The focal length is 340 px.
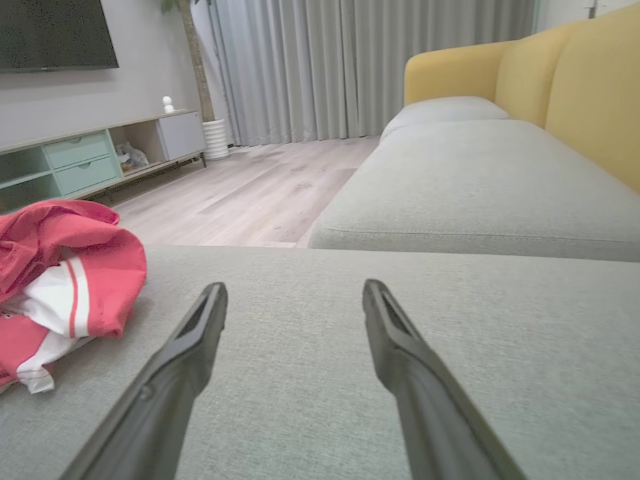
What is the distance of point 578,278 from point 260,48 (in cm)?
386.4

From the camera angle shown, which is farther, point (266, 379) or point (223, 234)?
point (223, 234)

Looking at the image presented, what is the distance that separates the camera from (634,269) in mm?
346

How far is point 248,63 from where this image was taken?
3.62 meters

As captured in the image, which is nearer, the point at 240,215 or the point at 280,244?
the point at 280,244

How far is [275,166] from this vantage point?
9.064 ft

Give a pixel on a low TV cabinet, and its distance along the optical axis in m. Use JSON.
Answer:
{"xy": [24, 170], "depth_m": 1.815}

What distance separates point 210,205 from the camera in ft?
6.39

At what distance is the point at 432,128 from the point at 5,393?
4.178ft

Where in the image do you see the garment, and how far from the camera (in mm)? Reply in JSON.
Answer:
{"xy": [24, 286], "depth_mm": 280}

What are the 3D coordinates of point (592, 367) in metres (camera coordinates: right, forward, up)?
(0.173, 0.218, -0.081)

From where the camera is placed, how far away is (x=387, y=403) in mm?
202

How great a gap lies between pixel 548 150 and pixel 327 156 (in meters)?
2.10

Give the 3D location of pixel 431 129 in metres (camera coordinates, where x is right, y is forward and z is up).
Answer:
(0.378, 1.222, 0.377)

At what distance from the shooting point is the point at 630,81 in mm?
747

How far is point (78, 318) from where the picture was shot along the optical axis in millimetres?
248

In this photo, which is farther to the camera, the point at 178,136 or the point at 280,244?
the point at 178,136

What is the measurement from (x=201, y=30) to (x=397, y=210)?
3775mm

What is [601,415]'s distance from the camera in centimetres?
18.6
